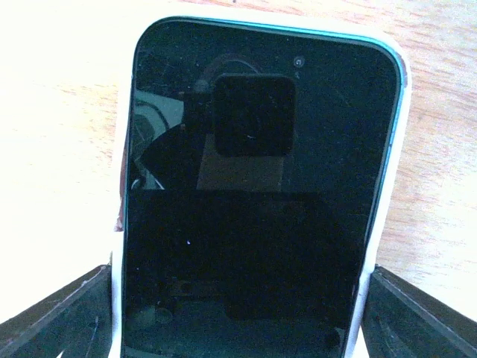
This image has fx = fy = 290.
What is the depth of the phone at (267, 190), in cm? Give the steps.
True span ≈ 7.6 cm
Edges: (125, 177), (388, 202)
Apparent span = √((388 - 125)² + (202 - 177)²) = 264 px
Distance = focal length × true span / apparent span = 290 × 7.6 / 264 = 8.3 cm
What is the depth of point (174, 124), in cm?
7.9
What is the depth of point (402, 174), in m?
0.09
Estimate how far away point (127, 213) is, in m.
0.08
